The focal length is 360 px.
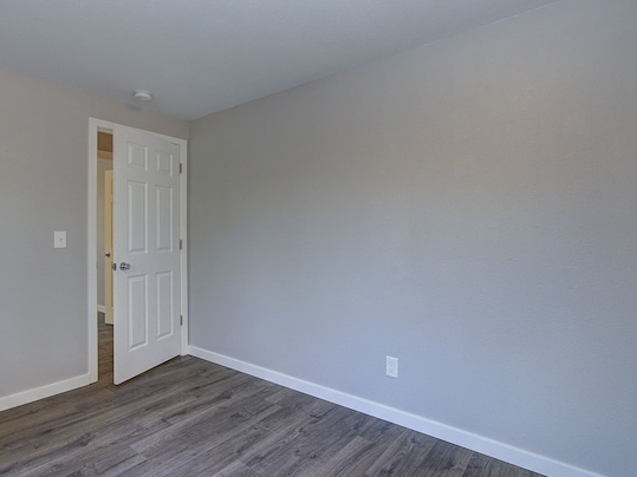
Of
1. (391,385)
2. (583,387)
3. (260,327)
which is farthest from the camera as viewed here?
(260,327)

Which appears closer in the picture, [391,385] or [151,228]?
[391,385]

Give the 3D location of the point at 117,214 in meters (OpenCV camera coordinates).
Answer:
(-1.63, -0.20, 2.79)

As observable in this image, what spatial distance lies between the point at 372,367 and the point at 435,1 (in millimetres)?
2106

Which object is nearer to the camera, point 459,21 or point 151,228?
point 459,21

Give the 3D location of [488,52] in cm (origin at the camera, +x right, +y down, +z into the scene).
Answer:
(91, -100, 199)

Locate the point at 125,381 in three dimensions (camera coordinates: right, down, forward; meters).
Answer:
(-1.57, 1.17, 2.80)

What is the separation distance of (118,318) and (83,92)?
1807 millimetres

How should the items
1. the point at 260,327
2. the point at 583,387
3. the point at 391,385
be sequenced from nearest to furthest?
the point at 583,387 < the point at 391,385 < the point at 260,327

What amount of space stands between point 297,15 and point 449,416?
2373 millimetres

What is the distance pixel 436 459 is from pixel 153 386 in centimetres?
210

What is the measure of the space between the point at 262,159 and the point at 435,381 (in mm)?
2035

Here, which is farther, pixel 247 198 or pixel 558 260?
pixel 247 198

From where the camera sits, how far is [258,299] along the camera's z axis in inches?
116

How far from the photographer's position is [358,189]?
2411mm

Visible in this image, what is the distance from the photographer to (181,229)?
3.42 m

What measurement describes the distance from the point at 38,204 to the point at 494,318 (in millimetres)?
3085

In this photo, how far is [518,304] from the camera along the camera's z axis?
1.91 m

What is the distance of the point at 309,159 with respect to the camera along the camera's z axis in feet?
8.68

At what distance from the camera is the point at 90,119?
2735 millimetres

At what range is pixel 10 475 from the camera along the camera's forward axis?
168 centimetres

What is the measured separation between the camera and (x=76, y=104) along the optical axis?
105 inches

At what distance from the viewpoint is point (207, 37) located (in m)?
2.01
